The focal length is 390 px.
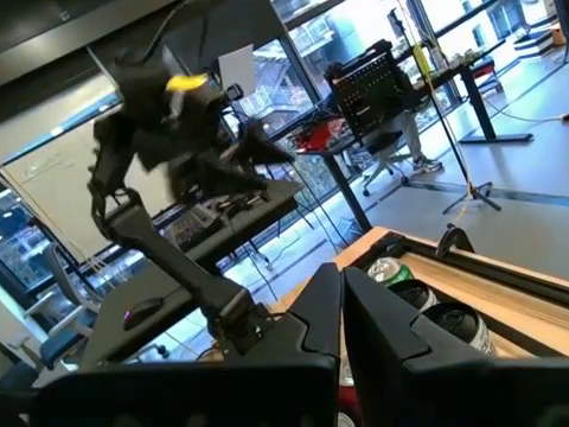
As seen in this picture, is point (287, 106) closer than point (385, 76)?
No

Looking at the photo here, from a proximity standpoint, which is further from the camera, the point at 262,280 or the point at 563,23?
the point at 563,23

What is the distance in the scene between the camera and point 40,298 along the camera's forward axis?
10.745 ft

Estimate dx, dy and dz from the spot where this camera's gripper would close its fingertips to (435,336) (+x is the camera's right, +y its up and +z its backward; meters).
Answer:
(0.007, -0.002, 0.044)

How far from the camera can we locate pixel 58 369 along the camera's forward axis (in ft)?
8.975

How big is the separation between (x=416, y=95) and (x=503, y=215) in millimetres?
968

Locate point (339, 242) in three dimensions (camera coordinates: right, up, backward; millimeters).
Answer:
(452, -236, -3102)

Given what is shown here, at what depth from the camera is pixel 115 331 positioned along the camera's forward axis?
1.138 m

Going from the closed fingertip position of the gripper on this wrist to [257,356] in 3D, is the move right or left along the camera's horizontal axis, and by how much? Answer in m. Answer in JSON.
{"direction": "left", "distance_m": 0.022}

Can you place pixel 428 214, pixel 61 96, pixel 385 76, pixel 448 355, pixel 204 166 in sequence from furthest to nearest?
pixel 61 96
pixel 428 214
pixel 385 76
pixel 204 166
pixel 448 355

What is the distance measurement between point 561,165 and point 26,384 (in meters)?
3.867

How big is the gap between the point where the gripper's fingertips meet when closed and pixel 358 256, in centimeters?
76.7

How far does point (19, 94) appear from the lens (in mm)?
3139

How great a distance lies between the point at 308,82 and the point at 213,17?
1026mm

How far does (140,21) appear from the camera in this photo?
333.8 centimetres

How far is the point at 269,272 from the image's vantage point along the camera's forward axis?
130.99 inches

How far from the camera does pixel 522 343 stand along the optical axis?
46.2 centimetres

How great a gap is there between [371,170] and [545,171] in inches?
63.56

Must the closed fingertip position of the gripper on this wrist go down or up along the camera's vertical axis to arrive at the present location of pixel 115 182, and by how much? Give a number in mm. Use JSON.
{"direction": "up", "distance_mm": 70}

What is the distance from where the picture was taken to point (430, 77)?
2628 millimetres

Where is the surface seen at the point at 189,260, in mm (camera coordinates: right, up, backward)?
(-176, -87, -730)

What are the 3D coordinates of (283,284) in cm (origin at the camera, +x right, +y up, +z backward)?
(0.1, -54.7, -299.1)

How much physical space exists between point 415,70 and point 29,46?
296.1cm

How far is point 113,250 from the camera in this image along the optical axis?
10.623ft

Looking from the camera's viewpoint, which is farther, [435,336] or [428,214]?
[428,214]

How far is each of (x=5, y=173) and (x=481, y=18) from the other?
481.2 cm

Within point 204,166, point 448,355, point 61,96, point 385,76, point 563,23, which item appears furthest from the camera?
point 563,23
